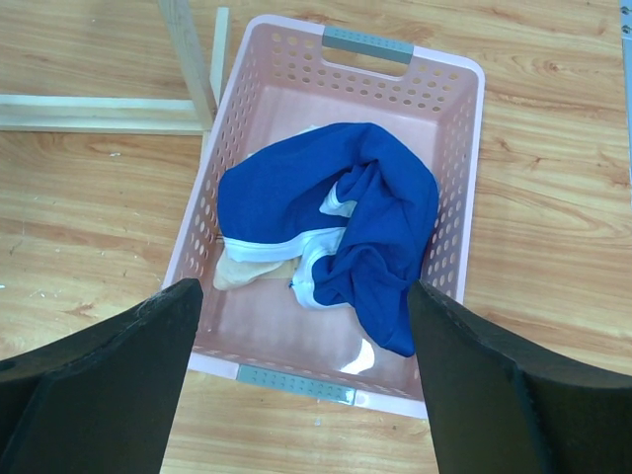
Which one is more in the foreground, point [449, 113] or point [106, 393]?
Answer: point [106, 393]
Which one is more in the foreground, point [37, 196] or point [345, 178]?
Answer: point [345, 178]
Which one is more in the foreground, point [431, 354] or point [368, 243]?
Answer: point [431, 354]
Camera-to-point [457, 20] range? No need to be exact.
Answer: 48 cm
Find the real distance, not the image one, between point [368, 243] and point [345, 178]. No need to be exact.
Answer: 5 cm
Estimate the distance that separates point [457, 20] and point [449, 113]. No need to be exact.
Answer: 15 cm
